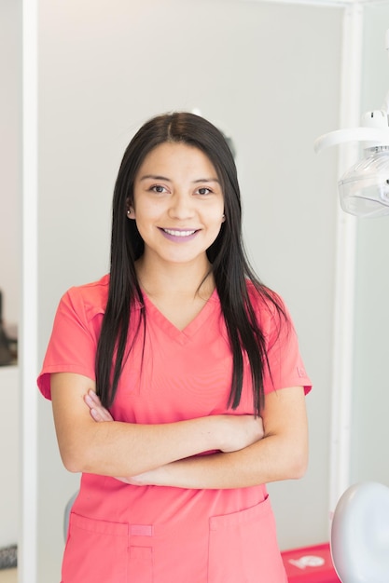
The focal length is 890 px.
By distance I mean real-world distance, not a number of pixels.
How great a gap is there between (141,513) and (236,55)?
1.60 meters

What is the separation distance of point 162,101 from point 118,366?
1.22 m

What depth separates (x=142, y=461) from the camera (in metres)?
1.52

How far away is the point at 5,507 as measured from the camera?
370cm

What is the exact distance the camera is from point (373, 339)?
9.18ft

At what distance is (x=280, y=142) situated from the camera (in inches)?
109

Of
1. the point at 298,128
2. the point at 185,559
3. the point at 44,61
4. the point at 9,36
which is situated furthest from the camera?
the point at 9,36

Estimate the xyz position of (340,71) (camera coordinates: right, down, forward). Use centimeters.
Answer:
(46, -69, 279)

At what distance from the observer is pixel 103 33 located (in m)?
2.47

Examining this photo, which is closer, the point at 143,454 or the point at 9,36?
the point at 143,454

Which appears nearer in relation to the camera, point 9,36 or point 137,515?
point 137,515

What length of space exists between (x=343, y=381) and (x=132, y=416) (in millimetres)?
1383

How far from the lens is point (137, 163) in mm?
1624

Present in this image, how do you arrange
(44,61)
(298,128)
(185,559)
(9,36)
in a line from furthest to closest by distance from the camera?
(9,36) > (298,128) > (44,61) > (185,559)

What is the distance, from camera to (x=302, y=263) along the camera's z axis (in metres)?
2.85

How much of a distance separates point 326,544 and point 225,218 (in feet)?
5.15

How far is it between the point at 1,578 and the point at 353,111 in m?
2.17

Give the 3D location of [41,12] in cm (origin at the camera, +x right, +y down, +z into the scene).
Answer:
(-40, -74, 235)

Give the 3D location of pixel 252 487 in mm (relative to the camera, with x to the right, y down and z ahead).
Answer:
(105, 358, 1623)

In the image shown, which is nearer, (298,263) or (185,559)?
(185,559)

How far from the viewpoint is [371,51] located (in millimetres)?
2746

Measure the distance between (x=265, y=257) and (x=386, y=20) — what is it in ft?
2.63

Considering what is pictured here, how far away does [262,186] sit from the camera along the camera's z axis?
277 cm
